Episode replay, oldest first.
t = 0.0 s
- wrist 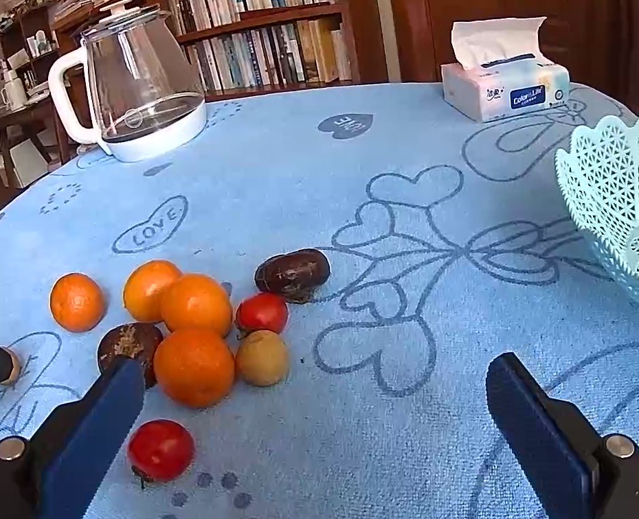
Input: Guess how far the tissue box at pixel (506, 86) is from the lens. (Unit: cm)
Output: 38.1cm
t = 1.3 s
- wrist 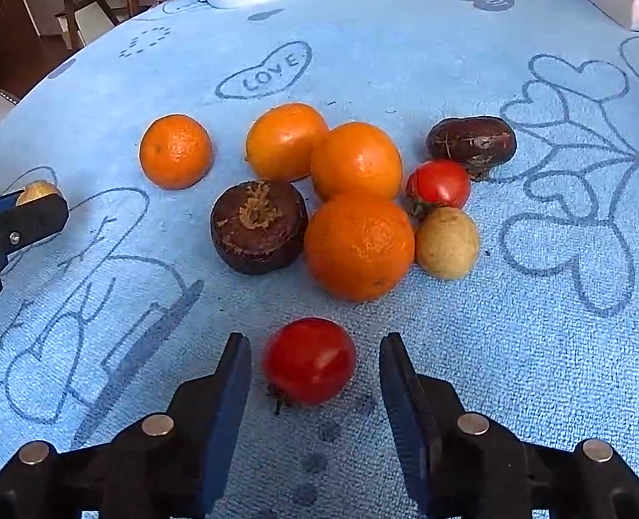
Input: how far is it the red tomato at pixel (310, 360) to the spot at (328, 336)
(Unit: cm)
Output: 1.0cm
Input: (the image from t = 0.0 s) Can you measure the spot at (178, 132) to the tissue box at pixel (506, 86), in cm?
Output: 38.8cm
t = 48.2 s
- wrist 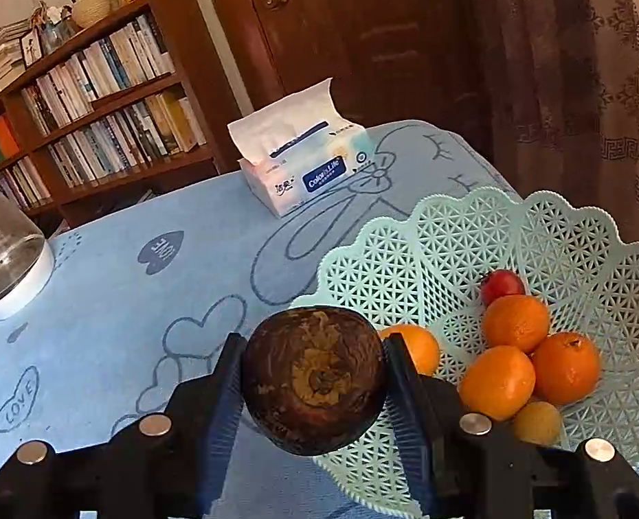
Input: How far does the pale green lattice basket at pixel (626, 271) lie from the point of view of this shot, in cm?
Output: 19.9cm
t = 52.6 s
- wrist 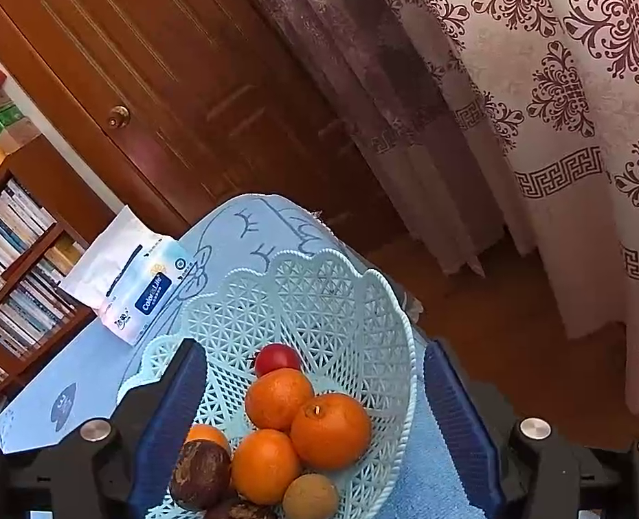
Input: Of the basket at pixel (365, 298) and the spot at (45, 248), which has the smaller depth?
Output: the basket at pixel (365, 298)
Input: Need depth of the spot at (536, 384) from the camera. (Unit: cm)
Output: 79.8cm
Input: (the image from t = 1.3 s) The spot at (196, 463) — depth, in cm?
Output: 7.0cm
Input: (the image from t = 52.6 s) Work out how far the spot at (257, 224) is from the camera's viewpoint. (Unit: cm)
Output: 45.7cm
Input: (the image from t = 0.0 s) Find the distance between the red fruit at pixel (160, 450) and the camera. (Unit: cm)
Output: 15.5cm
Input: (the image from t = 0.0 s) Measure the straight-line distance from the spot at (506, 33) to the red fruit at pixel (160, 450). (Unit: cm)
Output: 49.3cm
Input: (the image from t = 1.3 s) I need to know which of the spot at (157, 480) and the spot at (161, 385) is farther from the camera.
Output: the spot at (161, 385)
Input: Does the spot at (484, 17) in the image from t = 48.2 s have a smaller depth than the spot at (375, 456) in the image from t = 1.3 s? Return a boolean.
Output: false
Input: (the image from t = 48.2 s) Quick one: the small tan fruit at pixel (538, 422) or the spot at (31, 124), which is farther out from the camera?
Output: the spot at (31, 124)
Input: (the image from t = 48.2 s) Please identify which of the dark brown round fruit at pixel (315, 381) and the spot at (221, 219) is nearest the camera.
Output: the dark brown round fruit at pixel (315, 381)
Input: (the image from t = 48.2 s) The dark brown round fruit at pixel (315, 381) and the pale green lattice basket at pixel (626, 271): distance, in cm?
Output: 20.5cm
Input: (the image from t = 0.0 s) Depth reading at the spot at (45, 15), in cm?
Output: 190.8cm
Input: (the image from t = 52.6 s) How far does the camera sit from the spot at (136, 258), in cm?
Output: 44.8cm
